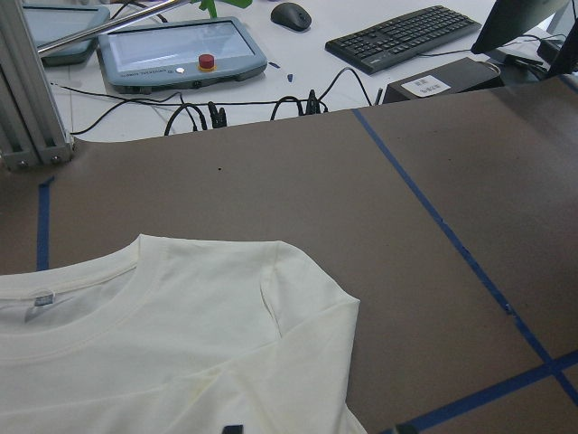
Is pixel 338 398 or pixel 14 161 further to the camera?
pixel 14 161

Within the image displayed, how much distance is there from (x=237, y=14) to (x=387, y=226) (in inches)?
31.93

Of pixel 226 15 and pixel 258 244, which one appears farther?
pixel 226 15

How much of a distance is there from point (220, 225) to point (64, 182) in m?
0.179

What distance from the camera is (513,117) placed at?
2.046 feet

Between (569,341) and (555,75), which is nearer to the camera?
(569,341)

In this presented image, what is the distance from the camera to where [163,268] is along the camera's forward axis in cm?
39.0

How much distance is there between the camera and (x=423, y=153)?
0.545 m

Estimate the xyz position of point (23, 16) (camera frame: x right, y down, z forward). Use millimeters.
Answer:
(-231, -176, 362)

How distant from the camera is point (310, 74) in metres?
0.864

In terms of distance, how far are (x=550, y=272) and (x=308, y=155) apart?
0.293m

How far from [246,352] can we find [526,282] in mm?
284

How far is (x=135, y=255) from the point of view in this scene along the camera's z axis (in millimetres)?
398

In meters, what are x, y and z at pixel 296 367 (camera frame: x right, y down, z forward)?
(0.006, 0.118, 0.335)

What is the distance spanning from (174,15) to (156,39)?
0.130 metres

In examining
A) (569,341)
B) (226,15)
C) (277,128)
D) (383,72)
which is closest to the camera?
(569,341)

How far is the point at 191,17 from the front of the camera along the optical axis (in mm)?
944

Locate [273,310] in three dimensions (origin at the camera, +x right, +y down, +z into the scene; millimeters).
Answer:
(-14, 81, 372)

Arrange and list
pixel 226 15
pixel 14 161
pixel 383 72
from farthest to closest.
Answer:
pixel 226 15 → pixel 383 72 → pixel 14 161

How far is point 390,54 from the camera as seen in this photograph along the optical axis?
91.4 cm

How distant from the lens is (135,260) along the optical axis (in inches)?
15.50

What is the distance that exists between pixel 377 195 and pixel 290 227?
0.375 feet

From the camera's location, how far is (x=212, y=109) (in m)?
0.619
